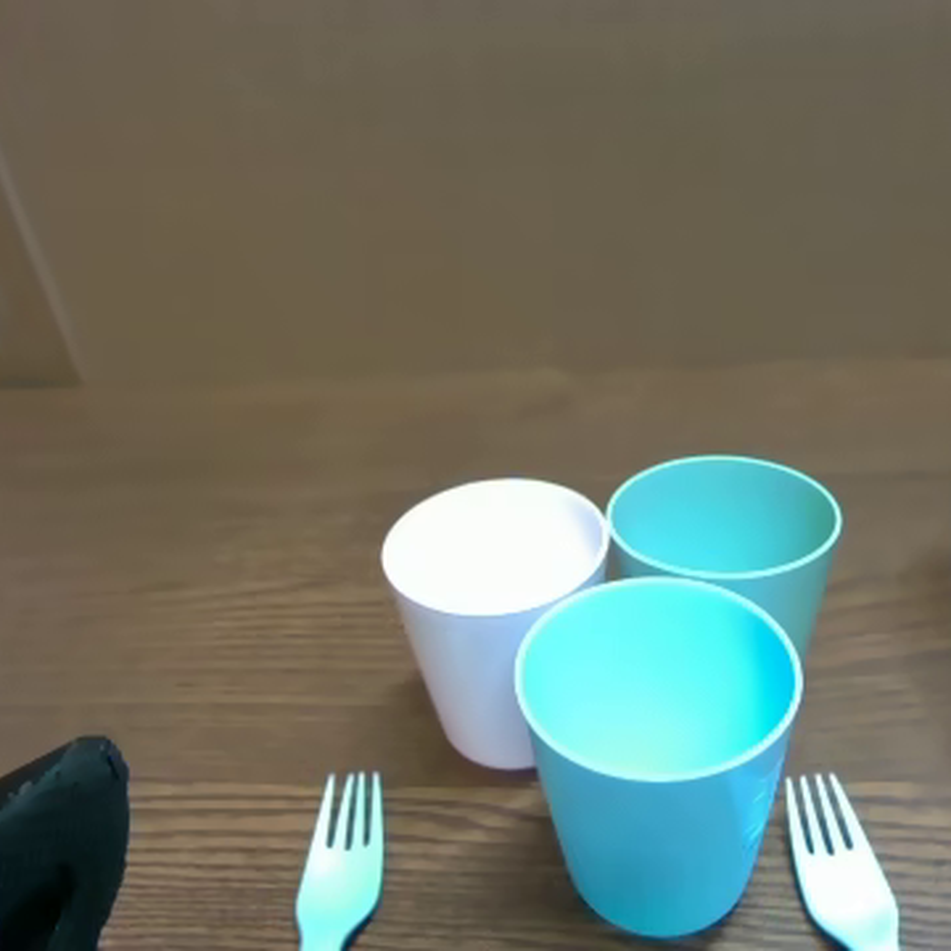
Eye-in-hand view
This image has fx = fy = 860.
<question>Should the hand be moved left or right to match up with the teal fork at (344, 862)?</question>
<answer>left</answer>
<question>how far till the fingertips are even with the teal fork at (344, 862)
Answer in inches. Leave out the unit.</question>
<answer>4.8</answer>
